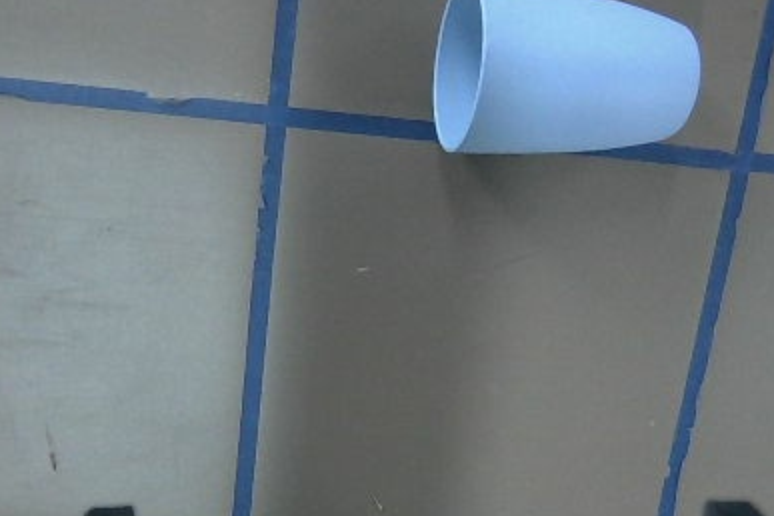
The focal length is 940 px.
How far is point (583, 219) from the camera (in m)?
0.481
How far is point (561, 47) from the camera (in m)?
0.388
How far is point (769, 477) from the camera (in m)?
0.530
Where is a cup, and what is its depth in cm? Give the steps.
Location: (545, 69)
Endpoints: (437, 64), (699, 64)
Size in the image = 699 - 437 = 262 px
Actual size ≈ 11.6 cm
Depth = focal length × actual size / size in the image = 940 × 11.6 / 262 = 41.6 cm
